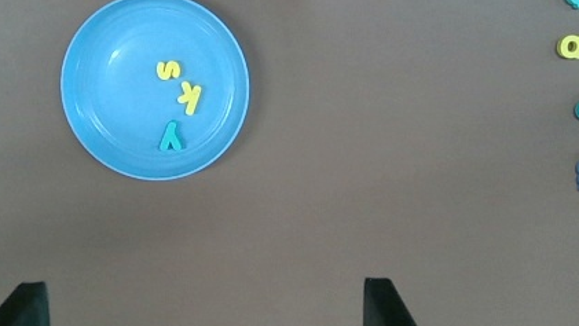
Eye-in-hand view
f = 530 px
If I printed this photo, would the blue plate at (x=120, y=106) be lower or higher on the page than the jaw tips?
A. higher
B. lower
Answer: A
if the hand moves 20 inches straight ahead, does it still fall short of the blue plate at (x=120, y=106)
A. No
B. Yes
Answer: A
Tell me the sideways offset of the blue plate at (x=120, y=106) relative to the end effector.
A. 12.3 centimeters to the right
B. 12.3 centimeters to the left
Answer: B
